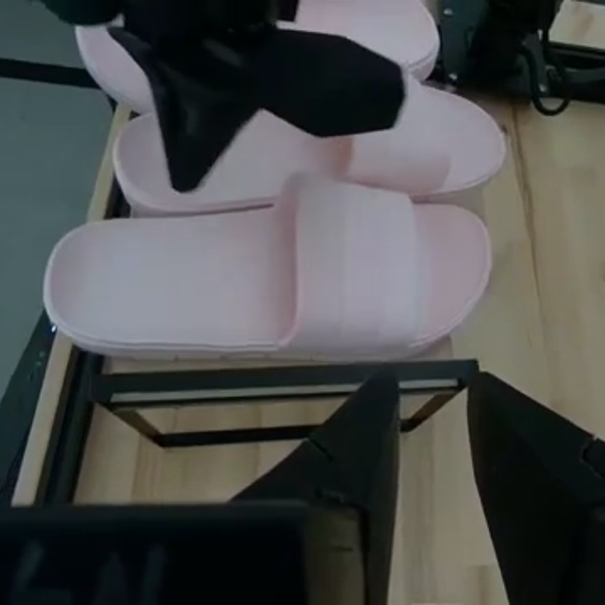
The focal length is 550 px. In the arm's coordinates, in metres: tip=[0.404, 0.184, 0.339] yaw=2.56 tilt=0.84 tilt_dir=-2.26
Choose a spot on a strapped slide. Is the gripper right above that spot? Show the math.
Strapped slide: at (341, 274)
Where the gripper would land: (344, 544)
Gap right in the picture ~ -0.017 m
Gap up in the picture ~ 0.113 m
Picture right, in the arm's axes = (cos(yaw), sin(yaw)) = (cos(2.56), sin(2.56)) = (-0.836, 0.549)
Picture up, in the arm's axes = (-sin(yaw), cos(yaw)) = (-0.549, -0.836)
Move = gap right * picture right + gap up * picture up = -0.017 * (-0.836, 0.549) + 0.113 * (-0.549, -0.836) = (-0.048, -0.104) m
Target = tip + move = (0.404, 0.184) + (-0.048, -0.104) = (0.356, 0.080) m
Distance to move = sqrt((-0.048)**2 + (-0.104)**2) = 0.115 m
Lined up (within 0.02 m)? 0.115 >= 0.02, so no
